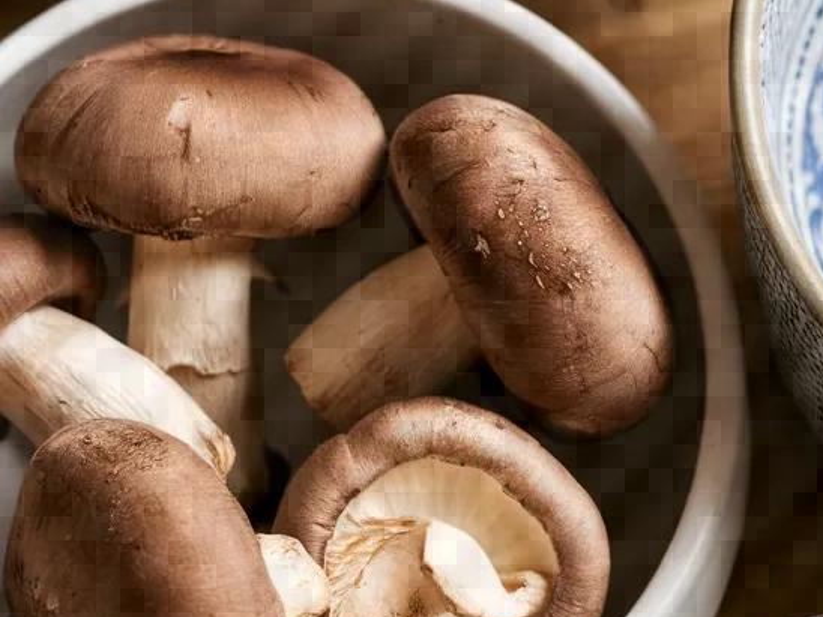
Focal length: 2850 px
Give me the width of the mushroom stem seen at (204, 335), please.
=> Roughly 15 mm
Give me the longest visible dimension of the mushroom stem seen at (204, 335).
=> Roughly 37 mm
